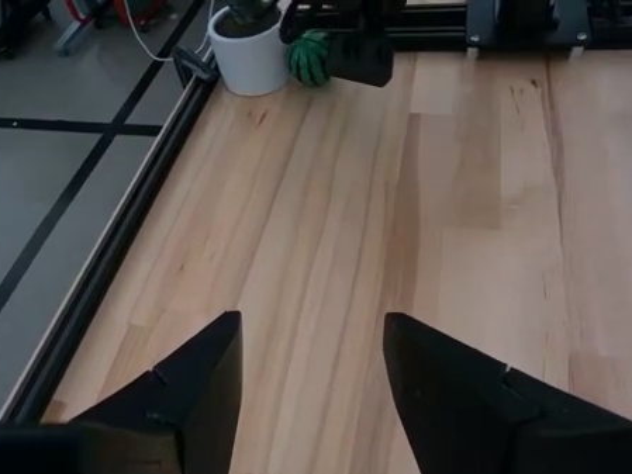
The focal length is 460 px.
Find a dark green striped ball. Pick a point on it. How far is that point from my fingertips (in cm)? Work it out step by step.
Where the fingertips would meet: pixel (316, 337), depth ≈ 11.0 cm
Dark green striped ball: pixel (307, 51), depth ≈ 51.6 cm
Forward = object depth - fingertip depth = 51.6 - 11.0 = 40.6 cm
Right of the fingertips ≈ 2.7 cm
Down from the fingertips ≈ -25.4 cm
Total distance = sqrt(forward^2 + right^2 + down^2) = sqrt(40.6^2 + 2.7^2 + (-25.4)^2) = 48.0 cm
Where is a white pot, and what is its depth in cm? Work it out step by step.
Pixel: (251, 55)
Opposite edges: (215, 57), (281, 42)
Apparent size = sqrt((281 - 215)^2 + (57 - 42)^2) = 68 px
Actual size ≈ 7.9 cm
Depth = focal length * actual size / apparent size = 460 * 7.9 / 68 = 53.4 cm
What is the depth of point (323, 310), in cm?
37.9
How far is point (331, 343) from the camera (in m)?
0.361
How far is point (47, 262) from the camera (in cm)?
161.9
